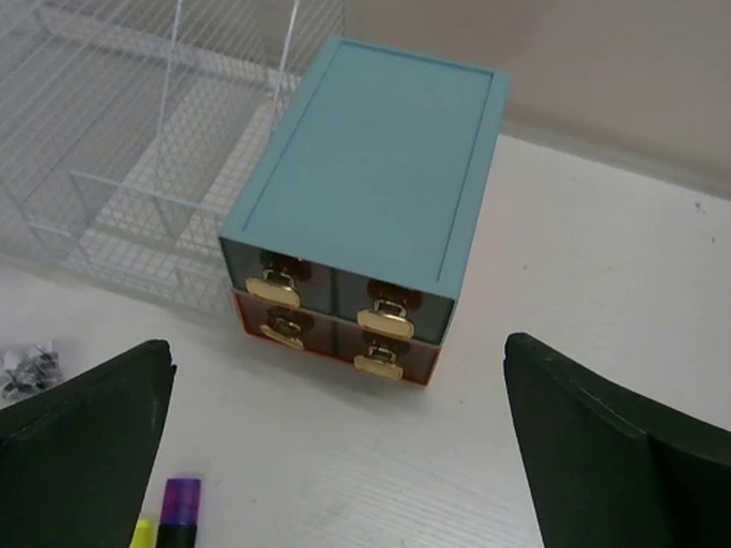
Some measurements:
Of the surface at (502, 173) and the surface at (490, 103), which one is farther from the camera?
A. the surface at (490, 103)
B. the surface at (502, 173)
-> B.
Of the surface at (573, 522) and the surface at (198, 100), which one is farther from the camera?
A. the surface at (573, 522)
B. the surface at (198, 100)
-> B.
Of the surface at (363, 167) and the surface at (524, 238), which one is farther from the camera?
A. the surface at (363, 167)
B. the surface at (524, 238)
-> B.
Find the distance between the surface at (502, 173) and the surface at (177, 246).
A. 0.34 metres
B. 0.71 metres
-> A.
How far from the camera would you say the surface at (177, 246) is?
A. 0.55 metres
B. 0.31 metres
C. 0.18 metres
-> A.
Distance of the surface at (363, 167) relative to the surface at (198, 100)?
A. 0.18 metres
B. 0.34 metres
C. 0.65 metres
-> B.
Say how far the surface at (573, 522) is from the surface at (490, 103).
A. 0.41 metres
B. 0.20 metres
-> A.
